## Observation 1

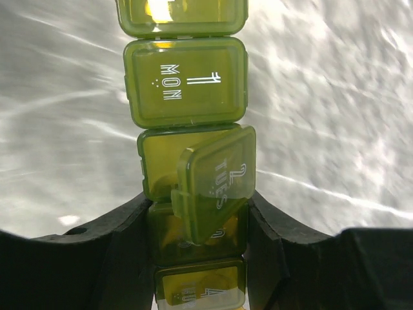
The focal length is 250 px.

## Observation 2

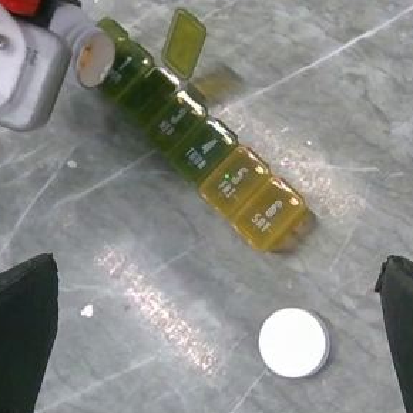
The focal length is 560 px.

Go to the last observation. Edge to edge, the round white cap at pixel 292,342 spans 4 cm.
